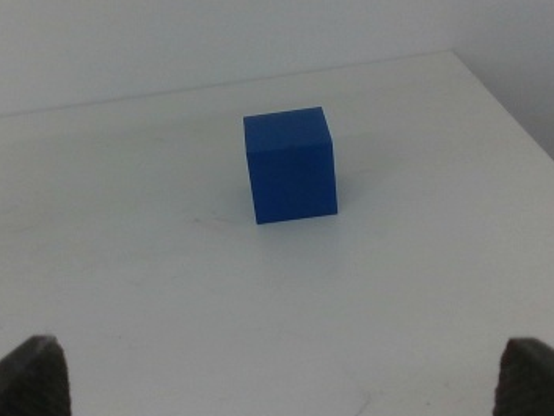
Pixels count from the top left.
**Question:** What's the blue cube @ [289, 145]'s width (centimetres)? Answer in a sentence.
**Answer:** To grasp the blue cube @ [289, 145], the gripper must open about 4.9 centimetres.

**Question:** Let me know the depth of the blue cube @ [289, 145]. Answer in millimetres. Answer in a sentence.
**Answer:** The blue cube @ [289, 145] is at a depth of 410 millimetres.

